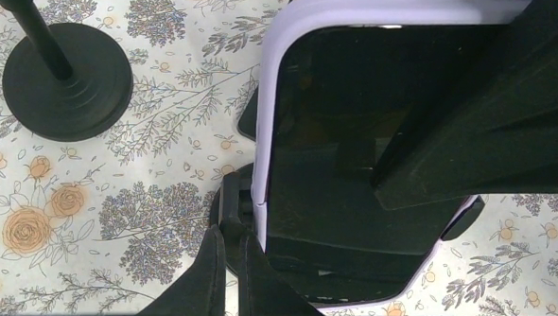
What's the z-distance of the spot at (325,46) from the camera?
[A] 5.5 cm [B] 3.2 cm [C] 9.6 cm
C
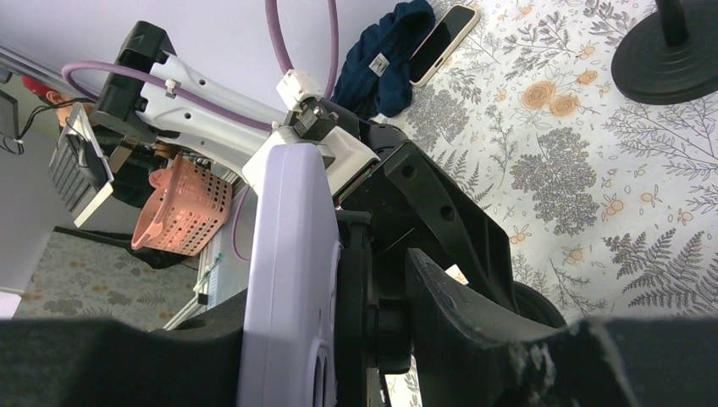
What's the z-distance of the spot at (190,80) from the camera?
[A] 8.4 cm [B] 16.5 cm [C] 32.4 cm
C
